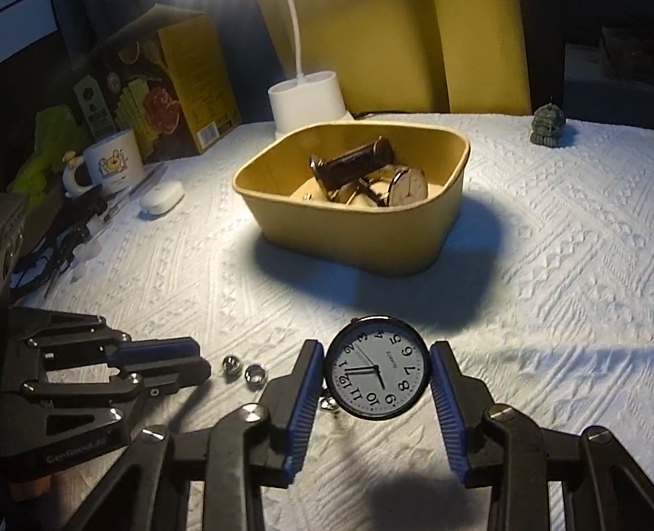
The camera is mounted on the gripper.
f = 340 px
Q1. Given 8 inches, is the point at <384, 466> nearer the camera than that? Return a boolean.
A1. True

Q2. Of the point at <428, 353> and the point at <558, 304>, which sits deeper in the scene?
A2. point at <558, 304>

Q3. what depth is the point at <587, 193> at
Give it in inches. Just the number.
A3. 8.4

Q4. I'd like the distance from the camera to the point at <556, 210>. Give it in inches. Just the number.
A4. 8.3

